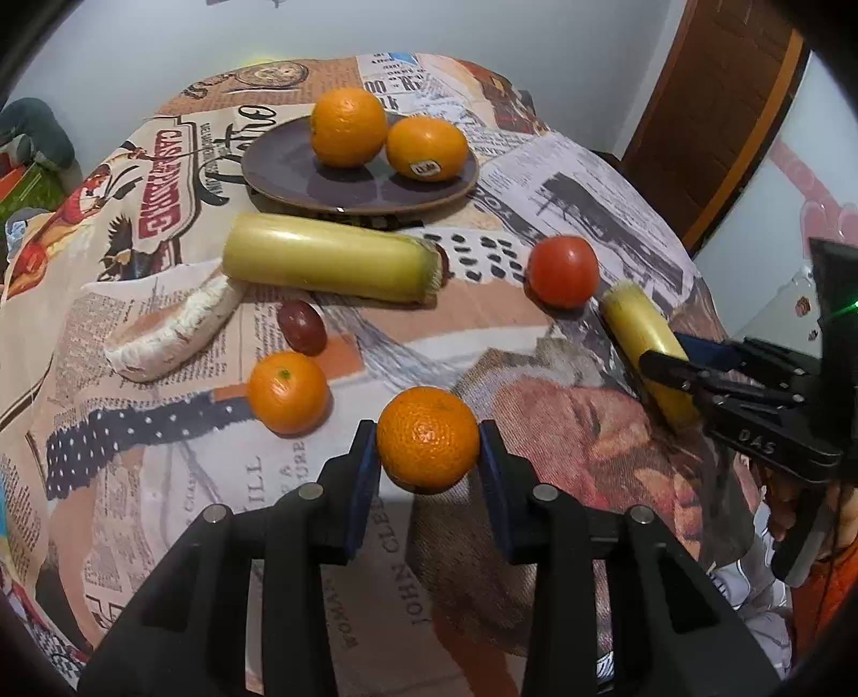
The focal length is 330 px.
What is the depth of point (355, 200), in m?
0.21
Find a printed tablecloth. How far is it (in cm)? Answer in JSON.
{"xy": [562, 176], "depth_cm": 29.2}
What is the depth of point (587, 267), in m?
0.18
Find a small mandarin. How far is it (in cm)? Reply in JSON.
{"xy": [428, 445], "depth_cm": 9.8}
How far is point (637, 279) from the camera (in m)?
0.23
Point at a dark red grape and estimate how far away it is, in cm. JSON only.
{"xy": [303, 326], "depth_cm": 14.4}
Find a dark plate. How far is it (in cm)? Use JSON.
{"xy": [257, 166], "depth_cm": 19.4}
